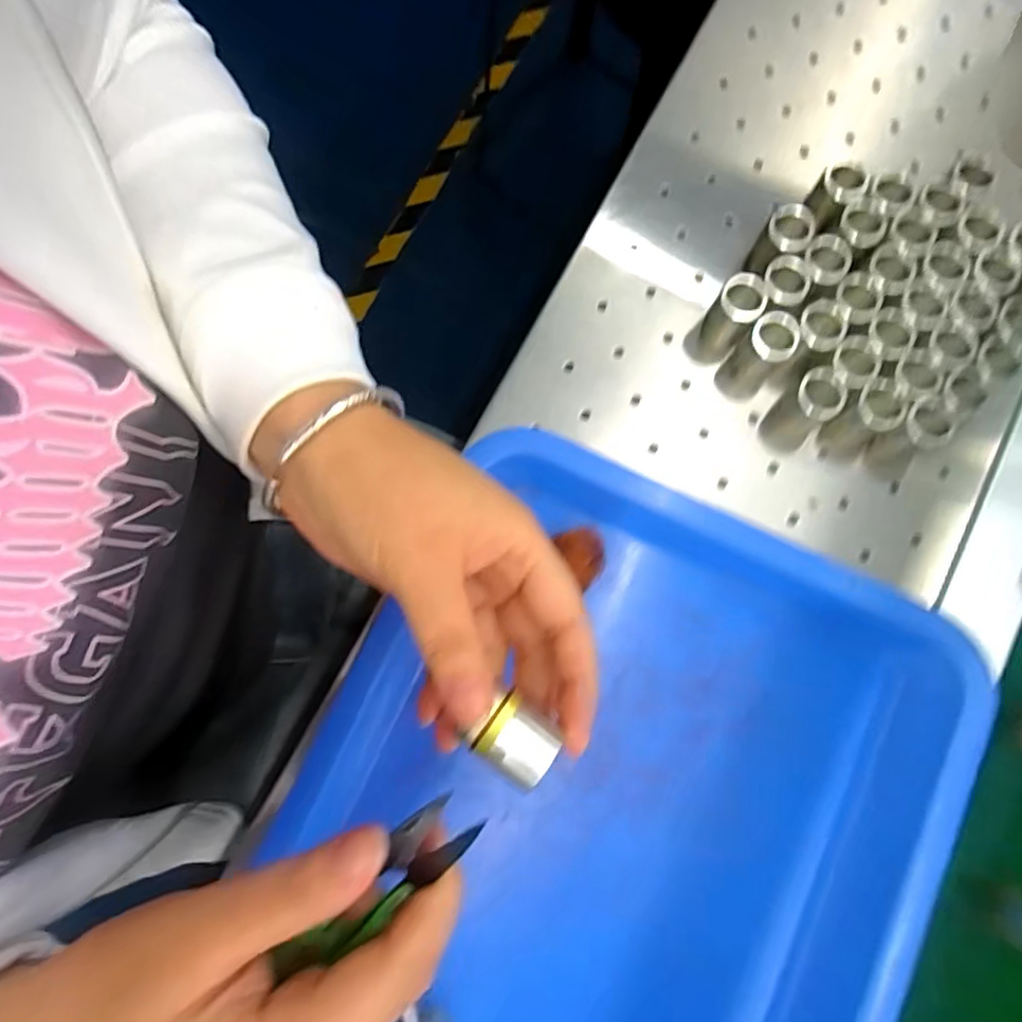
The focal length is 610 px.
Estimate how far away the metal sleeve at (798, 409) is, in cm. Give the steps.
Edges: (764, 442), (838, 376)
Real size ≈ 5.0 cm
Size in pixels = sqrt((838 - 764)^2 + (442 - 376)^2) = 99 px
Depth = focal length * real size / size in pixels = 610 * 5.0 / 99 = 30.8 cm
